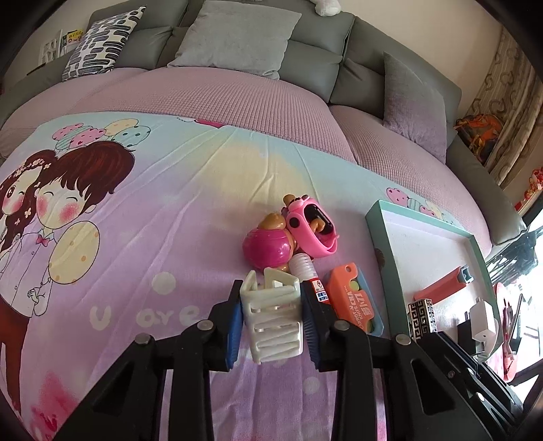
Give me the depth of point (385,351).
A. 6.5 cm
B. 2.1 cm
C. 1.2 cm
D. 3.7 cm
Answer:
A
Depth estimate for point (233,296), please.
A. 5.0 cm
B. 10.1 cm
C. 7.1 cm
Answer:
B
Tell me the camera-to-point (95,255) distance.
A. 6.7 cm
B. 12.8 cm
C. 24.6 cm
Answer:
B
